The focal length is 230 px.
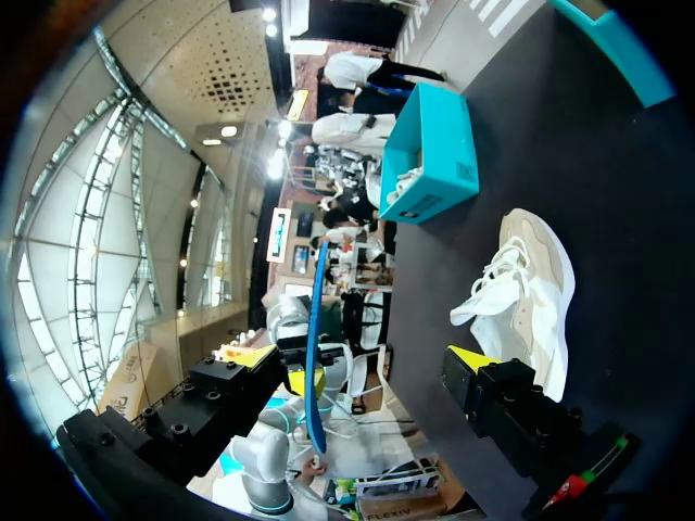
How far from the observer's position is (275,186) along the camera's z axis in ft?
18.315

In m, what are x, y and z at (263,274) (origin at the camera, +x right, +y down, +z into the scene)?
(-2.789, 0.200, 6.001)

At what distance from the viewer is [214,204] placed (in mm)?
5031

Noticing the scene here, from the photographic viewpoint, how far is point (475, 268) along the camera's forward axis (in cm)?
44.4

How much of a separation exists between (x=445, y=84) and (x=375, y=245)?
2.126 metres

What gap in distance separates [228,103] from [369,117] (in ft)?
15.475

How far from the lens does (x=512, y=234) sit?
263mm

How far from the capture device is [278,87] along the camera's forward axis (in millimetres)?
3929

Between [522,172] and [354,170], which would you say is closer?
[522,172]

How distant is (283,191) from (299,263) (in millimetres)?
2002

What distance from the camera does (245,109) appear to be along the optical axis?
4.134 meters

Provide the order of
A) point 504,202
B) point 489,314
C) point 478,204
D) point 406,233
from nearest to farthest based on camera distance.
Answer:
point 489,314 → point 504,202 → point 478,204 → point 406,233

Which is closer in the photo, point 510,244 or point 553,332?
point 553,332

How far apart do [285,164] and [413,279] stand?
5.630 m

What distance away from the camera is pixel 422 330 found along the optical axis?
2.169 feet

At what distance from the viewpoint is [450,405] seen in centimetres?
44.1

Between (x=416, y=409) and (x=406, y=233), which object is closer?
(x=416, y=409)

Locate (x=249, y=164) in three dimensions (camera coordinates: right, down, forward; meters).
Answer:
(-3.023, -2.730, 5.117)

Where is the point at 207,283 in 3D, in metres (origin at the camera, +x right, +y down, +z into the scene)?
(-4.251, 0.464, 5.241)

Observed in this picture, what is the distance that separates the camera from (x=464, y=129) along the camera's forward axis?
0.437 metres

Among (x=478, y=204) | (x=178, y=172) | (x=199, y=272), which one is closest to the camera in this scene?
(x=478, y=204)

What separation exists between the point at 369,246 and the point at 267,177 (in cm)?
437.6

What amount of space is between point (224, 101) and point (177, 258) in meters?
4.025
